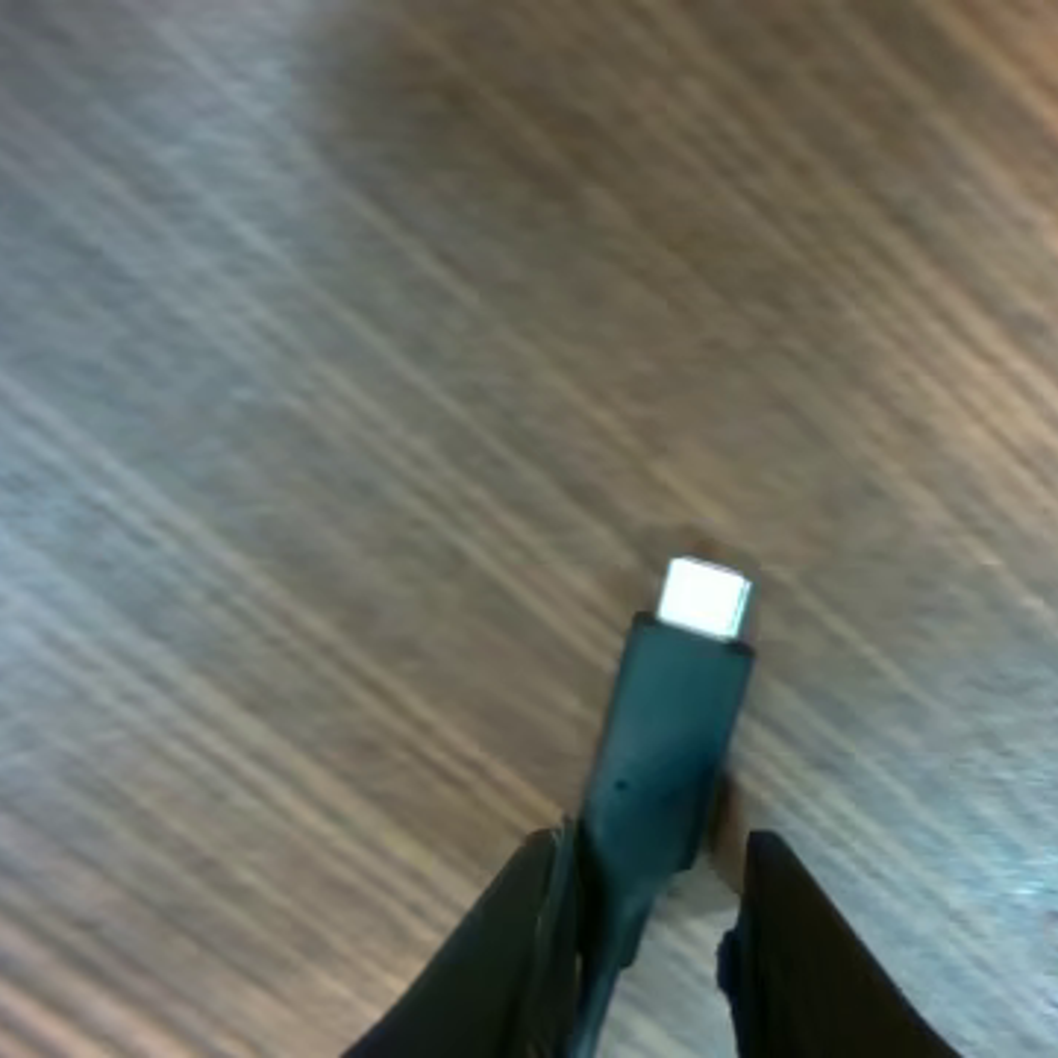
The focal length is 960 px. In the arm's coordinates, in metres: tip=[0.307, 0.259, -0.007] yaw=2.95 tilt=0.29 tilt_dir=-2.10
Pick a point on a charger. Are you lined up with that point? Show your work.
Charger: pixel (674, 733)
Going straight down, the gripper lands at: (653, 865)
Gap right in the picture ≈ 0.001 m
Gap up in the picture ≈ 0.015 m
Picture right, in the arm's axes = (cos(yaw), sin(yaw)) = (cos(2.95), sin(2.95)) = (-0.982, 0.190)
Picture up, in the arm's axes = (-sin(yaw), cos(yaw)) = (-0.190, -0.982)
Move = gap right × picture right + gap up × picture up = 0.001 × (-0.982, 0.190) + 0.015 × (-0.190, -0.982) = (-0.004, -0.015) m
Goal = tip + move = (0.307, 0.259) + (-0.004, -0.015) = (0.303, 0.244) m
Length of the move = √((-0.004)² + (-0.015)²) = 0.016 m
Lined up (within 0.02 m)? 0.016 < 0.02, so yes
